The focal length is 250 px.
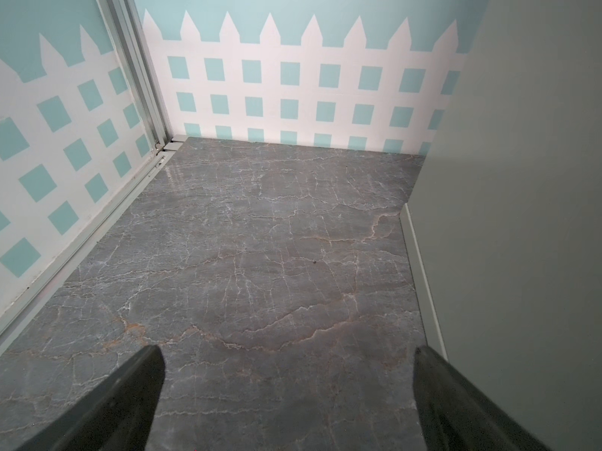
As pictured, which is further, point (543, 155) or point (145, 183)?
point (145, 183)

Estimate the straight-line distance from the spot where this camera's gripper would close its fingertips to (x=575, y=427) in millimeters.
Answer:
106

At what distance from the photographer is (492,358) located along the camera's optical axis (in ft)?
0.46

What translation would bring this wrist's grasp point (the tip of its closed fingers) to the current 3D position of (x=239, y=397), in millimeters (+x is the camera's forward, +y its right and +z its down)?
(77, -36, 61)

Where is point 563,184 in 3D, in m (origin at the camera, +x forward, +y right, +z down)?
(0.111, 0.108, -0.016)

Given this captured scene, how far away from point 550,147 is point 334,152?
29.6 centimetres

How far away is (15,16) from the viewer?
224 millimetres

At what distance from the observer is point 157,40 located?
14.25 inches

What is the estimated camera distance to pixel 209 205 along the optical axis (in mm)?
302

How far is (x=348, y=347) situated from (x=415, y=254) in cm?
10.7

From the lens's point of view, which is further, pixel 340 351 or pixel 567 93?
pixel 340 351

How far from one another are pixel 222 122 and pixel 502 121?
402 mm

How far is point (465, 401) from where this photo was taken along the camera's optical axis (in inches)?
2.84

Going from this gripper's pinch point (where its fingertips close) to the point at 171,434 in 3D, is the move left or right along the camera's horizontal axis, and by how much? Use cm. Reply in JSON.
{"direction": "left", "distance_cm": 7.5}

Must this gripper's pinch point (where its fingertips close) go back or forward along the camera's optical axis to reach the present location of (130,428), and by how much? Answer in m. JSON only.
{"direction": "back", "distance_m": 0.017}

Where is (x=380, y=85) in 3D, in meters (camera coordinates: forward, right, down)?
(0.381, 0.118, -0.197)

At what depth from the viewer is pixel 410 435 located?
166mm

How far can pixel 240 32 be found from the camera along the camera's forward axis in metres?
0.35

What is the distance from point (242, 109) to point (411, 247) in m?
0.34

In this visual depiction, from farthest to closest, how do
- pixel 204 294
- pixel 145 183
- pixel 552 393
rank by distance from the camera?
1. pixel 145 183
2. pixel 204 294
3. pixel 552 393

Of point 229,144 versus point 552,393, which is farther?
point 229,144

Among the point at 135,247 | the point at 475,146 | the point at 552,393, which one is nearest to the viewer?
the point at 552,393

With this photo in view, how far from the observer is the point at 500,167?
0.15 metres

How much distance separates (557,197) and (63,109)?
44.7 cm

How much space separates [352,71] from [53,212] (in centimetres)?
43.3

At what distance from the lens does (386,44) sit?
348 mm

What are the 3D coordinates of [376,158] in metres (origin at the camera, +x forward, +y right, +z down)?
(0.391, 0.114, -0.097)
